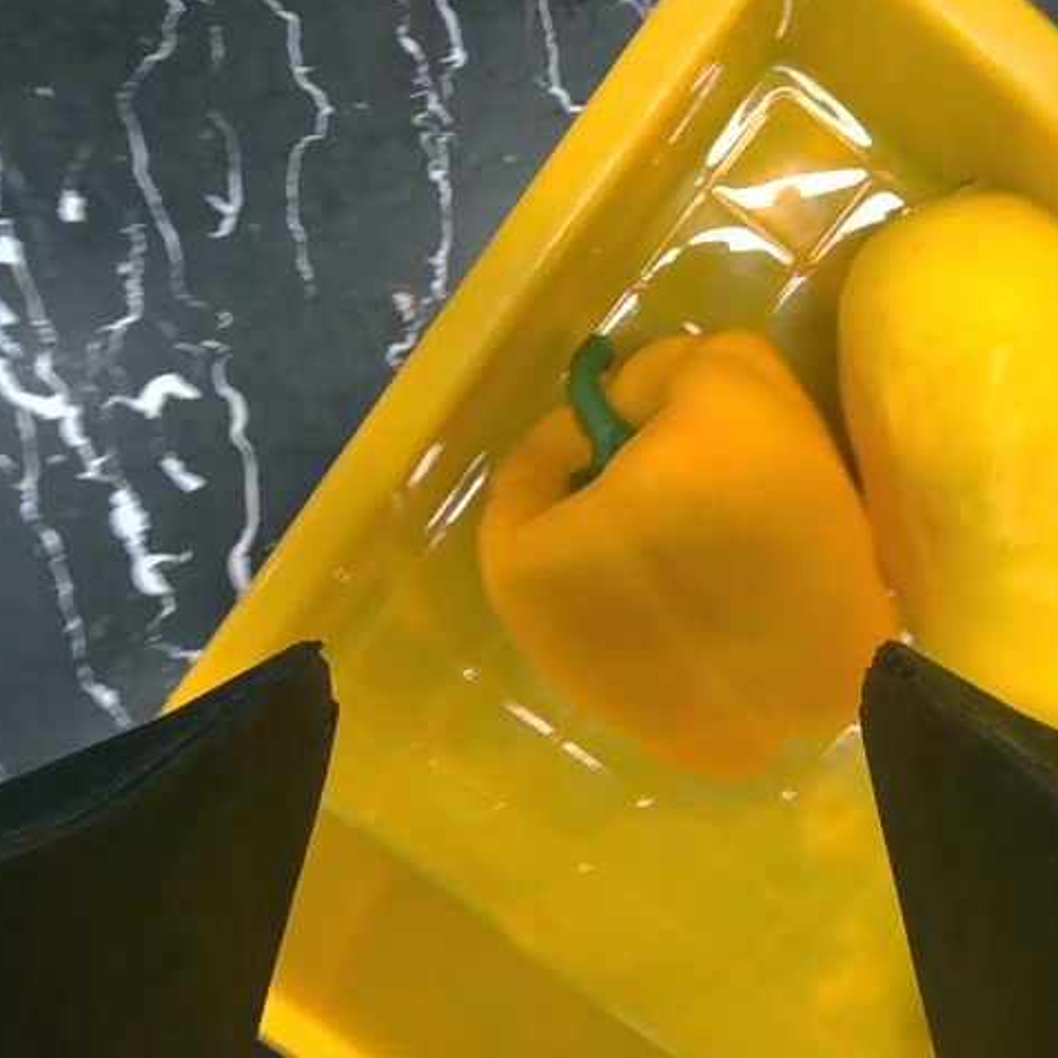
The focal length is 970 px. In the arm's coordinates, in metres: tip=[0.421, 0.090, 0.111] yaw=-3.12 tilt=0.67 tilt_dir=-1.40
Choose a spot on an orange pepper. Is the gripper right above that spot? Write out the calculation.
Orange pepper: pixel (688, 575)
Where the gripper would land: (574, 610)
Gap right in the image ≈ 0.020 m
Gap up in the image ≈ 0.008 m
Image right, in the arm's axes = (cos(yaw), sin(yaw)) = (cos(-3.12), sin(-3.12)) = (-1.000, -0.022)
Image up, in the arm's axes = (-sin(yaw), cos(yaw)) = (0.022, -1.000)
Move = gap right × image right + gap up × image up = 0.020 × (-1.000, -0.022) + 0.008 × (0.022, -1.000) = (-0.020, -0.008) m
New position = tip + move = (0.421, 0.090) + (-0.020, -0.008) = (0.401, 0.082) m
Distance to move = √((-0.020)² + (-0.008)²) = 0.022 m
Lined up (within 0.02 m)? 0.022 ≥ 0.02, so no
